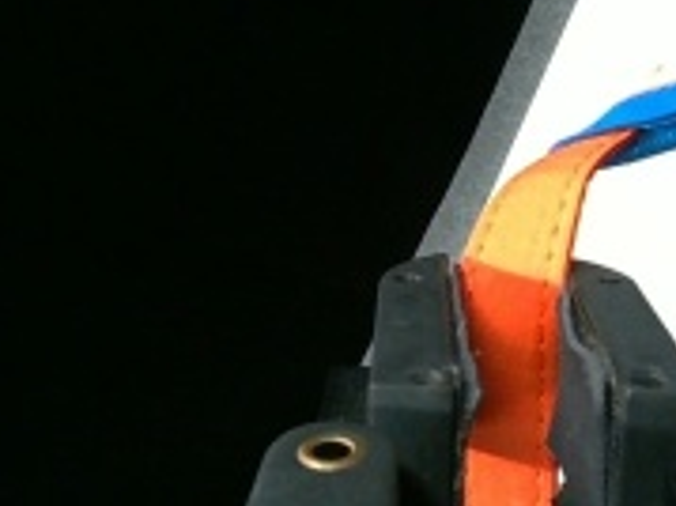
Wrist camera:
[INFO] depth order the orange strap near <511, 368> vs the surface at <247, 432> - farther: surface at <247, 432>
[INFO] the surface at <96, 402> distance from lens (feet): 4
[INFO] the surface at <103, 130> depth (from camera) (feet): 4
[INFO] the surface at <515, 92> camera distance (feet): 5
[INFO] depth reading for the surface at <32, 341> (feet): 4
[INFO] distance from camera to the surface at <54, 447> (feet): 4
